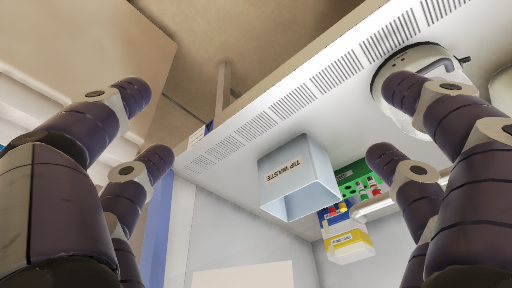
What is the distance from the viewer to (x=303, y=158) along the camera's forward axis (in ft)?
1.763

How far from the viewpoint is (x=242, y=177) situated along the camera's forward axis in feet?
2.286

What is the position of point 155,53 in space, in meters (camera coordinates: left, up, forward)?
(0.401, 0.361, 1.003)

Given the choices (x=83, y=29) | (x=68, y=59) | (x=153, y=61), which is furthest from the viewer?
(x=153, y=61)

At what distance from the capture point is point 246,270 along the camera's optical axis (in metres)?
0.389

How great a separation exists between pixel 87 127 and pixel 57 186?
55 millimetres

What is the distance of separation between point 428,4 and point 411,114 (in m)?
0.350

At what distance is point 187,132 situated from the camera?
1628mm

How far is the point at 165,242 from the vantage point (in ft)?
1.772

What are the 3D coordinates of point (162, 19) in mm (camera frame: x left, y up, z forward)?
(416, 554, 1119)

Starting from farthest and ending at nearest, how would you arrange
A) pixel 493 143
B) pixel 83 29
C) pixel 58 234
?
1. pixel 83 29
2. pixel 493 143
3. pixel 58 234

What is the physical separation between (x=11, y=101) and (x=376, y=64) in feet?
2.485

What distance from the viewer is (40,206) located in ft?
0.226

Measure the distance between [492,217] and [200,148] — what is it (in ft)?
1.879

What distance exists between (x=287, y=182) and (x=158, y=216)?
29.5 cm

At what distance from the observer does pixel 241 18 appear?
44.66 inches

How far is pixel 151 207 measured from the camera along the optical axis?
0.589 m

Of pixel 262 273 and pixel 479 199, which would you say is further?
pixel 262 273

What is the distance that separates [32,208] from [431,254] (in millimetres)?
107

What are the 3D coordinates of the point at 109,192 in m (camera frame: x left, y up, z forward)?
(0.095, -0.031, 0.163)

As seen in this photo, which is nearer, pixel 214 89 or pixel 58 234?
pixel 58 234

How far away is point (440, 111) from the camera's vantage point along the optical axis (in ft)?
0.420

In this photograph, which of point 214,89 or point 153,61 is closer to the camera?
point 153,61
